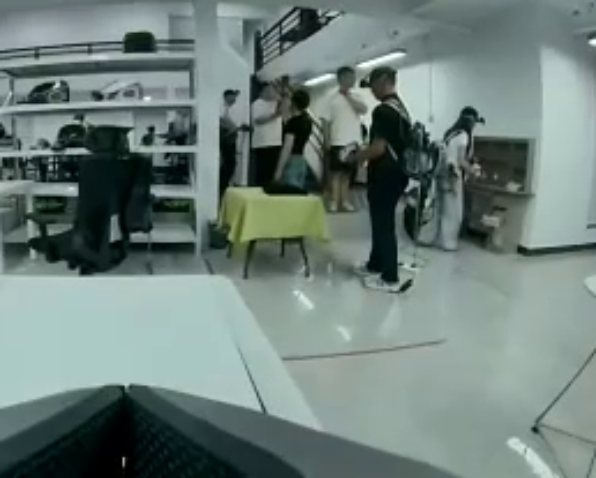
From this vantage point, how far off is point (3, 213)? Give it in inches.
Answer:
I'd estimate 99.9 in.
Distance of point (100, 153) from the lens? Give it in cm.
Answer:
158.7 cm from the camera.
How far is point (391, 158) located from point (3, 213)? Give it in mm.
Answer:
Straight line: 3539 mm.
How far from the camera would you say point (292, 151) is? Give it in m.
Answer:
Looks like 3.683 m.
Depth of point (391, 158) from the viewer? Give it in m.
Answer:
Its depth is about 2.801 m.
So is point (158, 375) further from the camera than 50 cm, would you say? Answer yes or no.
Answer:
No
